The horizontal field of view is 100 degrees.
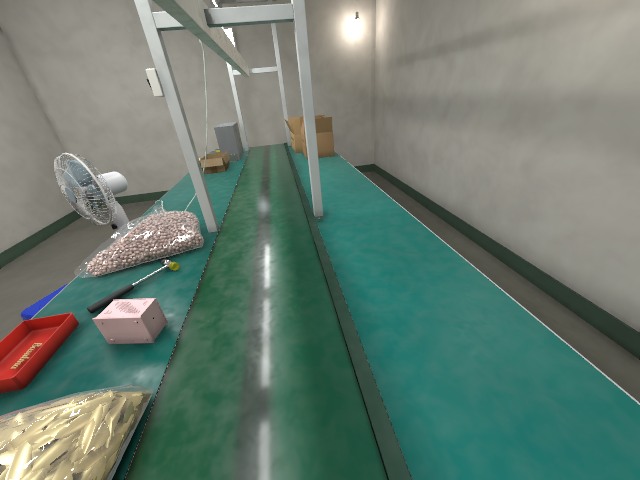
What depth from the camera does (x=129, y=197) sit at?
4078 mm

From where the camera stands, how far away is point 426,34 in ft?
8.30

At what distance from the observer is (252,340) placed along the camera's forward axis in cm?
62.3

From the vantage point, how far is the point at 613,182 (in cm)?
127.6

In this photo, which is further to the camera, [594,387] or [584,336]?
[584,336]

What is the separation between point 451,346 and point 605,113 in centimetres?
152.0

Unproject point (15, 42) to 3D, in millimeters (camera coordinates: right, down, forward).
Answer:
(-3520, -2283, 3104)

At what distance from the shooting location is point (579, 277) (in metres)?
1.50

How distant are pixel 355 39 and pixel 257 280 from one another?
13.258 feet

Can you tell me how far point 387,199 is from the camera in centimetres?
131.6

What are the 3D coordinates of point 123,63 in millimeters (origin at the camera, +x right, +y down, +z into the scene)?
(-2450, -2201, 3348)

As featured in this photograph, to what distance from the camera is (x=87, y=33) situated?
316.8 centimetres

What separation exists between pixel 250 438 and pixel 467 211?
2.43 m

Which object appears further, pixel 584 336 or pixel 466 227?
pixel 466 227

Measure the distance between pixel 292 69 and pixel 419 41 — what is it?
5.689ft

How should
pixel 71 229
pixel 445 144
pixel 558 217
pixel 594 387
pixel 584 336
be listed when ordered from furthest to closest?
1. pixel 71 229
2. pixel 445 144
3. pixel 558 217
4. pixel 584 336
5. pixel 594 387

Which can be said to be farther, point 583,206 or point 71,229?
point 71,229

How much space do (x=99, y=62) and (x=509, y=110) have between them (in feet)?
14.62

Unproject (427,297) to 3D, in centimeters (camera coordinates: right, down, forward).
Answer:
(27.8, 14.9, 69.4)

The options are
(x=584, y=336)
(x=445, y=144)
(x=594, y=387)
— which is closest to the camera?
(x=594, y=387)

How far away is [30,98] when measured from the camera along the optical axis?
3.26m

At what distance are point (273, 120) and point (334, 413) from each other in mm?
4078

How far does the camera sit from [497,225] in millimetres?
2029
